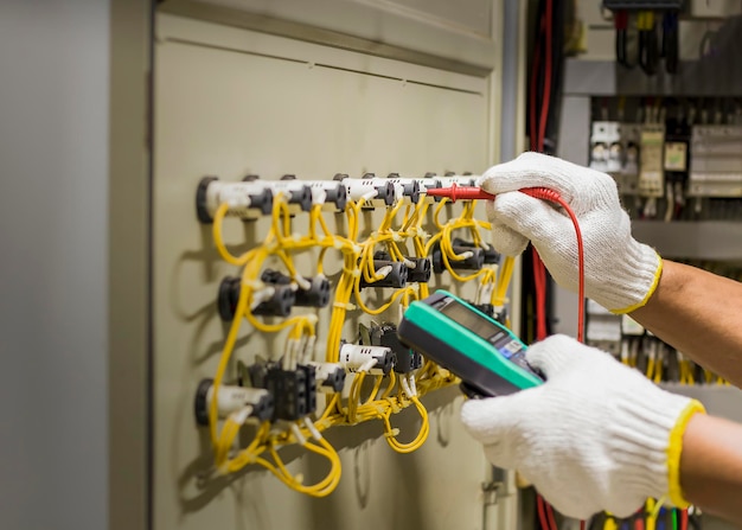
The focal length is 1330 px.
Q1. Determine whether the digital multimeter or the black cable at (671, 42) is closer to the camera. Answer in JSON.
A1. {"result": "digital multimeter"}

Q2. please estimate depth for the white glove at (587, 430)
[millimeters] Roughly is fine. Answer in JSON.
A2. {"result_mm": 1024}

